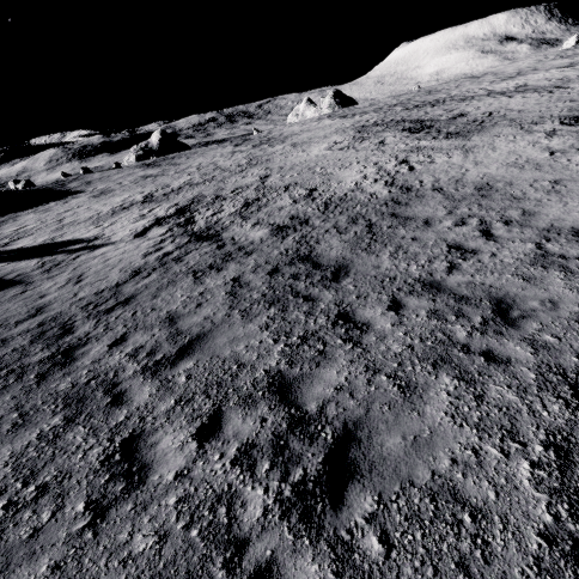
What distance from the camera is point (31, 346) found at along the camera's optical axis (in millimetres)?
9031

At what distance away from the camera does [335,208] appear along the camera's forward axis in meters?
15.6

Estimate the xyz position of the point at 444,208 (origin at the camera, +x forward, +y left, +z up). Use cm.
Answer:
(1244, -522, 271)

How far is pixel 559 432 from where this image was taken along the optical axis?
399 centimetres

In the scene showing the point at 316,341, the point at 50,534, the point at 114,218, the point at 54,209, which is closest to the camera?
the point at 50,534

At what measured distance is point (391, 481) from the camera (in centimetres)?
389

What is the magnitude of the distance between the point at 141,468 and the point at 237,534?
5.57ft

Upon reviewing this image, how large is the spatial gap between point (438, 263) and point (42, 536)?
328 inches

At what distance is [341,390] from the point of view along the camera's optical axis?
5402 mm

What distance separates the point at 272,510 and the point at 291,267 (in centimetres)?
732

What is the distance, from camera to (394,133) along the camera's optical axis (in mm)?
32595

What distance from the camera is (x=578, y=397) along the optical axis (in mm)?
4365

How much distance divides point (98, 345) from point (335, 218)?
9.10 metres

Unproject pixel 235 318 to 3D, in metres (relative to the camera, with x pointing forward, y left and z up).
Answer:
(8.29, 1.13, -0.62)

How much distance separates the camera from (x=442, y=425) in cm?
443

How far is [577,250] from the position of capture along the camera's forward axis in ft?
25.9

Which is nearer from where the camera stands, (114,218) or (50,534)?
(50,534)

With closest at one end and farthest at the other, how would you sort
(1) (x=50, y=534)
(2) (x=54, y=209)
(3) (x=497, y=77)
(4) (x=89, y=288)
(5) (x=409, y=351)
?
(1) (x=50, y=534), (5) (x=409, y=351), (4) (x=89, y=288), (2) (x=54, y=209), (3) (x=497, y=77)

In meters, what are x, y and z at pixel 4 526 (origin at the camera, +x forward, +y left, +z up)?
(4.41, 3.06, -2.56)

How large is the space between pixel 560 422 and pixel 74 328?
9.89m

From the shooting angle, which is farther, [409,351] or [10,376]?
[10,376]

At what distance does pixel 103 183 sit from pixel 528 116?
4812cm

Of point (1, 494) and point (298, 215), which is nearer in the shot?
point (1, 494)
